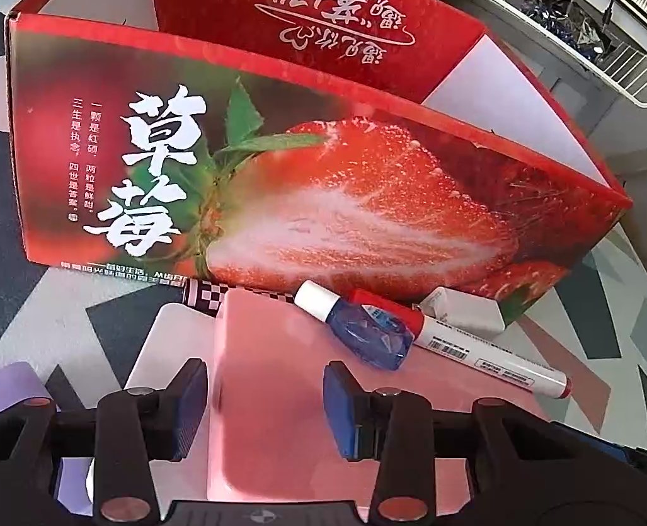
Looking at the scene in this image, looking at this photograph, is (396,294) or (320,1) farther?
(320,1)

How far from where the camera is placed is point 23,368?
151 millimetres

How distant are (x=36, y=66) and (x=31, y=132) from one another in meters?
0.029

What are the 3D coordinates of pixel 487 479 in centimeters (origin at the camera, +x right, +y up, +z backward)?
(3.1, -3.9, -7.5)

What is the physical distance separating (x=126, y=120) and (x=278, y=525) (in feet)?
0.460

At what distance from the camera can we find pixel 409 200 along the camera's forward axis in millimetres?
197

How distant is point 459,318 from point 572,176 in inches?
3.75

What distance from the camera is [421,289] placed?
25.1cm

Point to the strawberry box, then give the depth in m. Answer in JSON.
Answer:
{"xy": [273, 162], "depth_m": 0.172}

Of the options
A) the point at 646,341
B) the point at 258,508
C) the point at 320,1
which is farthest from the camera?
the point at 646,341

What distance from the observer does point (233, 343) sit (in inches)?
6.76

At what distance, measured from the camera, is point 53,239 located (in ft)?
0.618

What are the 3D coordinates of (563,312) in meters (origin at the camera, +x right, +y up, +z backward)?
(0.202, -0.041, -0.356)

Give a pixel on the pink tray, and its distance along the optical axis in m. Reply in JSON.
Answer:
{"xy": [273, 370], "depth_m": 0.168}

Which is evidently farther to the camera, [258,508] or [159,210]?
[159,210]

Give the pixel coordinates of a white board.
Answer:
(172, 357)

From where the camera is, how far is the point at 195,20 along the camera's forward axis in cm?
32.0

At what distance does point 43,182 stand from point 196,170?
0.064 meters

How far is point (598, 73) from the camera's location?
0.465 meters

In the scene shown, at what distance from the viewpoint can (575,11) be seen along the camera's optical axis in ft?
1.669
